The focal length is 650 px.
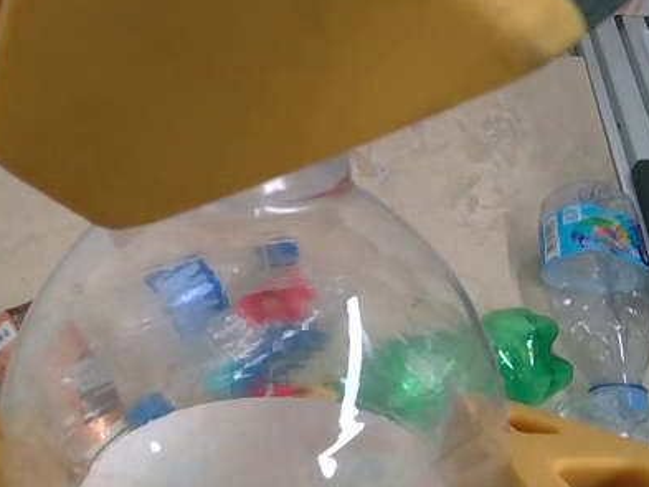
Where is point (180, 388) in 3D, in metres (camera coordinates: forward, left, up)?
(0.065, 0.015, -0.015)

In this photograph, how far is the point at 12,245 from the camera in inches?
19.46

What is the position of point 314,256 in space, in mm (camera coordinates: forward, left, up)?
(71, 1, -1)

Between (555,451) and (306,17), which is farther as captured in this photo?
(555,451)

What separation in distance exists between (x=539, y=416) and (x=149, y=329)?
0.172 feet

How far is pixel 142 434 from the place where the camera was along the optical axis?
6.4 cm

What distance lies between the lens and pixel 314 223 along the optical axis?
0.239ft

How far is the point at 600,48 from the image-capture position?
66.4 cm

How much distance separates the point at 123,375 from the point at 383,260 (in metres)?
0.031

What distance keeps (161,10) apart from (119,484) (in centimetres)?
4.7

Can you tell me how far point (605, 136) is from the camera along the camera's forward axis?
1.954ft

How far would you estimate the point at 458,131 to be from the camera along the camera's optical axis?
59.0cm

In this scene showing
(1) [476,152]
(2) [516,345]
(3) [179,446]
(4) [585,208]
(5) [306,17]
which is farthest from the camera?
(1) [476,152]

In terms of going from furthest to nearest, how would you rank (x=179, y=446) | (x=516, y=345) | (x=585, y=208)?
(x=585, y=208) > (x=516, y=345) > (x=179, y=446)

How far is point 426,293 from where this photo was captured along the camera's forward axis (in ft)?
0.253

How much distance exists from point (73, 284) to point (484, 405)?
0.049 meters

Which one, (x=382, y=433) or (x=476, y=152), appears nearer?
(x=382, y=433)

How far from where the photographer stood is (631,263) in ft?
1.506

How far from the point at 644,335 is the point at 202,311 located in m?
0.439

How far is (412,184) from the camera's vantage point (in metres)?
0.552

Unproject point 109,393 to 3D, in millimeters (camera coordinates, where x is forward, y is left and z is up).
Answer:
(66, 22, -16)

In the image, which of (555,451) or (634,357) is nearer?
(555,451)
